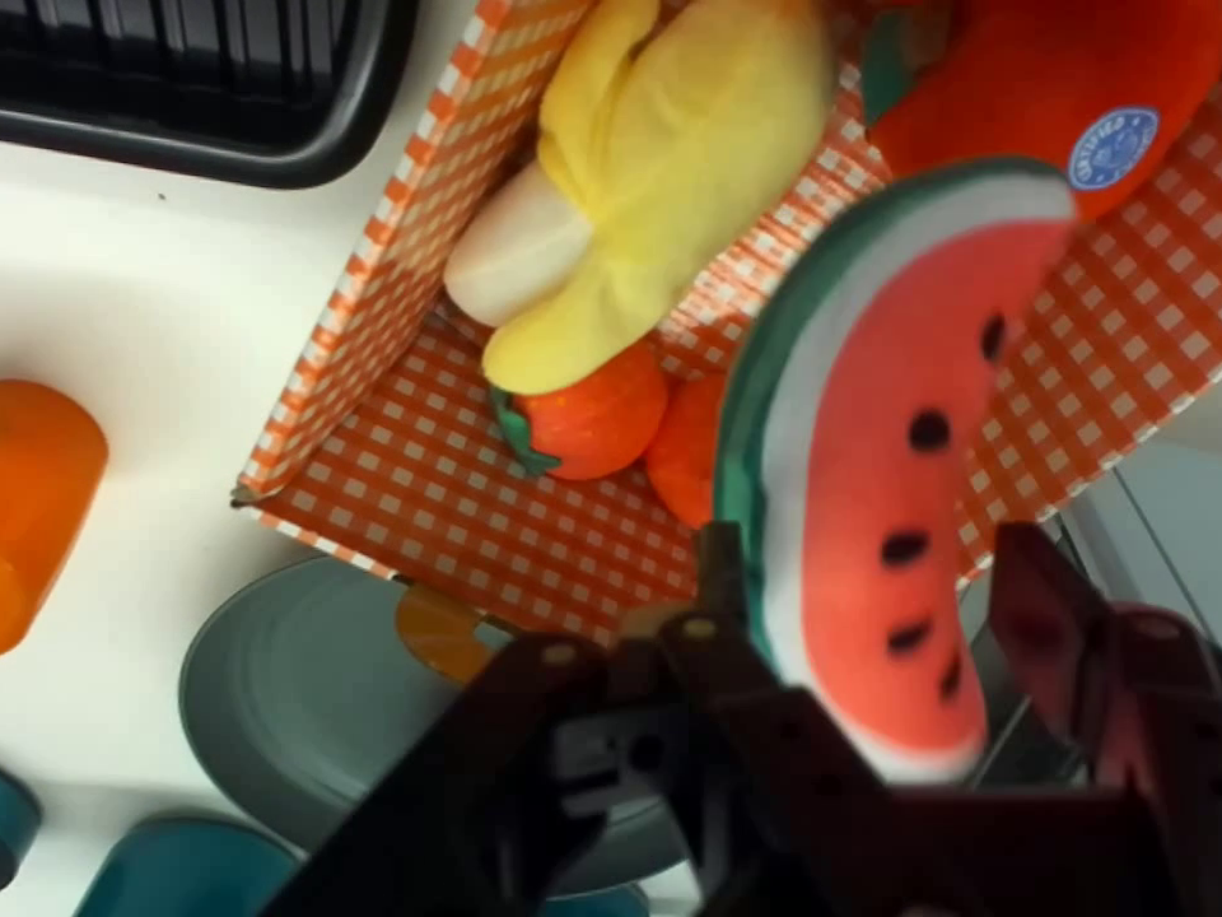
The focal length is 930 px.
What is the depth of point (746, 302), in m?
0.307
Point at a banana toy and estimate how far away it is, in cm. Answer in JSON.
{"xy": [690, 166], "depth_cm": 23.1}
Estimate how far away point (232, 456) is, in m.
0.365
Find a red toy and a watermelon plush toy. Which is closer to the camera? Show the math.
Red toy: pixel (1058, 77), depth ≈ 19.8 cm
Watermelon plush toy: pixel (894, 470), depth ≈ 16.3 cm
Comparison: 16.3 < 19.8
Closer to the camera: watermelon plush toy
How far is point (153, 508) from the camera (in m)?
0.383
